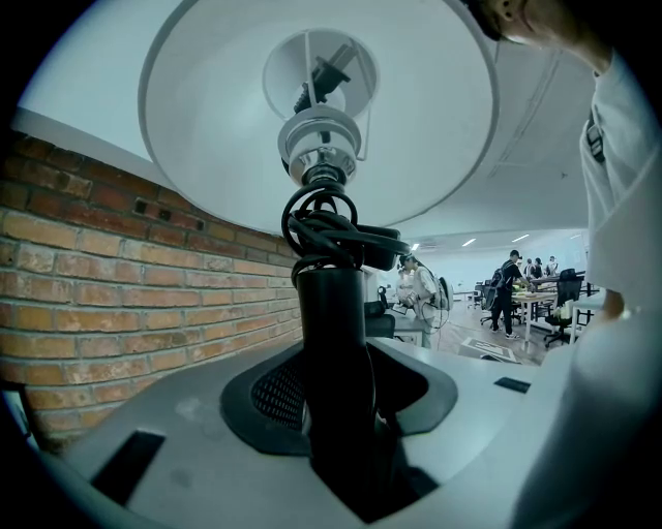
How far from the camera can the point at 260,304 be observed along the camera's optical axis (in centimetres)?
62.2

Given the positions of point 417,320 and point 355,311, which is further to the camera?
point 417,320

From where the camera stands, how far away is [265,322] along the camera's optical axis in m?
0.633

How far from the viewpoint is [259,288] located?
2.052 ft

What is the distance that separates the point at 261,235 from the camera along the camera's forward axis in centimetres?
65.6

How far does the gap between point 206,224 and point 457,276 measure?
19.288ft

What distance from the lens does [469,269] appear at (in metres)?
4.087

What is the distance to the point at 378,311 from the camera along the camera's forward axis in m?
1.402

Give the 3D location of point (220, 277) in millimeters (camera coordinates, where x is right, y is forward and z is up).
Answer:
(-382, 467, -45)

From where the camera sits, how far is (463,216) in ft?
8.252

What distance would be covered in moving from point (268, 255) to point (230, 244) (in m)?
0.203

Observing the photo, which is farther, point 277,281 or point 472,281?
point 472,281

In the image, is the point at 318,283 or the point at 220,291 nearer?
the point at 318,283

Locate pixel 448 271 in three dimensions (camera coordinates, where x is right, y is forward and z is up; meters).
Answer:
(3.779, 4.432, -0.223)

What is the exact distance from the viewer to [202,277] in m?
0.405

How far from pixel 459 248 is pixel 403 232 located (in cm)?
314.2
